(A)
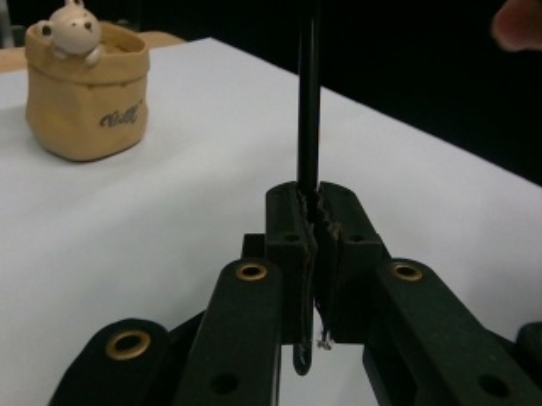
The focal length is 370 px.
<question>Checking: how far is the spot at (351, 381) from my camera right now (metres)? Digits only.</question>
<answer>0.187</answer>
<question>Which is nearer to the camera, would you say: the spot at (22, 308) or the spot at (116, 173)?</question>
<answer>spot at (22, 308)</answer>
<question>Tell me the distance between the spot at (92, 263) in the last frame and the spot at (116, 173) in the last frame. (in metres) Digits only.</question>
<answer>0.086</answer>
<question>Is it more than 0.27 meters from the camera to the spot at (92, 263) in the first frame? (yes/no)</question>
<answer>no</answer>
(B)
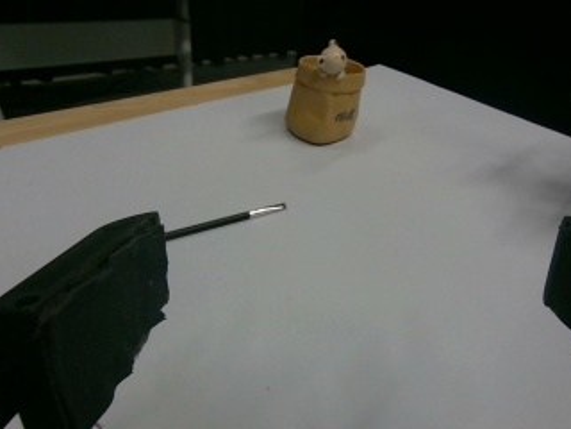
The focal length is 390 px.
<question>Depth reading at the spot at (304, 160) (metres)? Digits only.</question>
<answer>0.401</answer>
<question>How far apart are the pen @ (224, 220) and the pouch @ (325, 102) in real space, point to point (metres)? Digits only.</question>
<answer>0.178</answer>
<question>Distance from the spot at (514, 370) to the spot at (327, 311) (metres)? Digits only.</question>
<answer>0.120</answer>
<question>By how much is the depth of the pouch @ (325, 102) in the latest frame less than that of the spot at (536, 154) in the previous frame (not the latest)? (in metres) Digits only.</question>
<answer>0.318</answer>
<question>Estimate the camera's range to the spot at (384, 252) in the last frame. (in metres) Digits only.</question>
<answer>0.299</answer>
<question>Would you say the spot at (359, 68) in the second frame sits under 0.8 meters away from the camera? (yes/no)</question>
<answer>yes</answer>
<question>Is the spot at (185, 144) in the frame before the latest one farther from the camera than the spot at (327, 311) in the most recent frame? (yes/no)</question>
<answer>yes</answer>
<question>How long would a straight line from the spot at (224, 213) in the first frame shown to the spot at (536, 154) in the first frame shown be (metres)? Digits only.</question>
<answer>0.728</answer>
